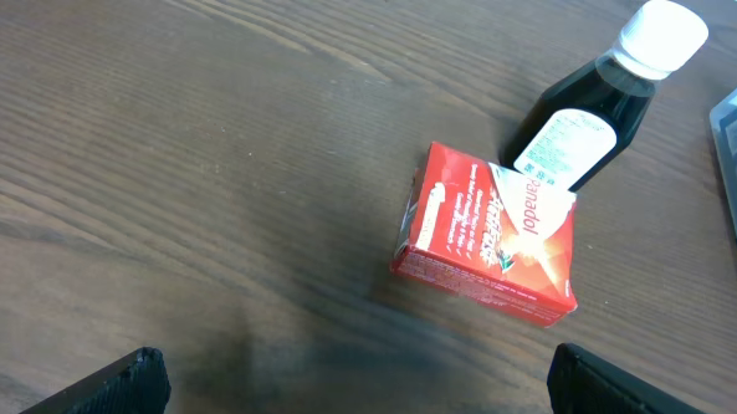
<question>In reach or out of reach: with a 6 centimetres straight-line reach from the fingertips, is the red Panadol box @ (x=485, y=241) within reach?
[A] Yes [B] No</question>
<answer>[B]</answer>
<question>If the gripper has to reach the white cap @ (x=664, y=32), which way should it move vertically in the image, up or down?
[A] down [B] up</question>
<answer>[B]</answer>
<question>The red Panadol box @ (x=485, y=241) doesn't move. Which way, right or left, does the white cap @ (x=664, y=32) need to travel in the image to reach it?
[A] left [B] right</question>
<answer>[A]</answer>
